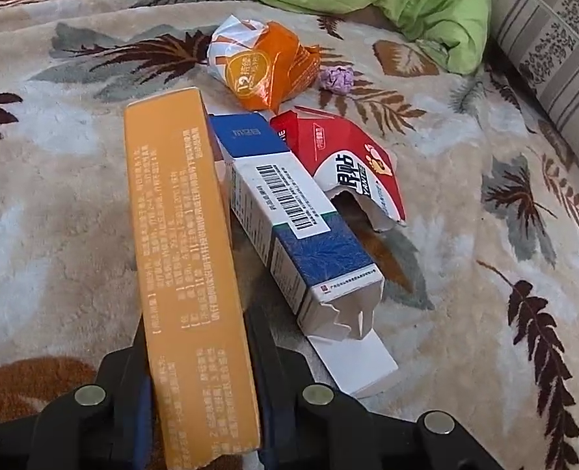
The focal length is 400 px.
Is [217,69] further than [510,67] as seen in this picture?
No

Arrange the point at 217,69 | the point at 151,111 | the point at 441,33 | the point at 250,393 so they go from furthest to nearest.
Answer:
the point at 441,33, the point at 217,69, the point at 151,111, the point at 250,393

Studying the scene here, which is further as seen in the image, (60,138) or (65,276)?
(60,138)

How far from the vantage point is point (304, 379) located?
86 mm

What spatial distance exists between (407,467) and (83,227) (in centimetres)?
15.0

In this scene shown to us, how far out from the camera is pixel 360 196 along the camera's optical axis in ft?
0.67

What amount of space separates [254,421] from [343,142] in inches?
6.98

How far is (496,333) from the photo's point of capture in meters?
0.21

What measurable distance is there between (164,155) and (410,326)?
0.481ft

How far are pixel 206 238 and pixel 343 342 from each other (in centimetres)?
10.1

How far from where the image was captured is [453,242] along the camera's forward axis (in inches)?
9.76

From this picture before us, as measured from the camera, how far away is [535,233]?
0.31 m

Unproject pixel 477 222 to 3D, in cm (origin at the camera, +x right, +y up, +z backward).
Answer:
(13.9, 0.7, -27.2)

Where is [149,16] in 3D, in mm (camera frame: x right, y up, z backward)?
(-117, 195, -302)

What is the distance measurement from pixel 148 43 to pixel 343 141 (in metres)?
0.17

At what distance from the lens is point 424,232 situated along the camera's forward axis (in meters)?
0.24

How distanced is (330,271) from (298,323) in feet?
0.09

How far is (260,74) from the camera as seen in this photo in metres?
0.23

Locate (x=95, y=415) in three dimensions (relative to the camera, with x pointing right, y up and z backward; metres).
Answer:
(-0.037, -0.037, -0.068)

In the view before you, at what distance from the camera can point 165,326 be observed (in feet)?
0.28

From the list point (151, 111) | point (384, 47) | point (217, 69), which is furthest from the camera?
point (384, 47)

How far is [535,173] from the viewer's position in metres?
0.41

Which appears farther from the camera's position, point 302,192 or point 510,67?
point 510,67
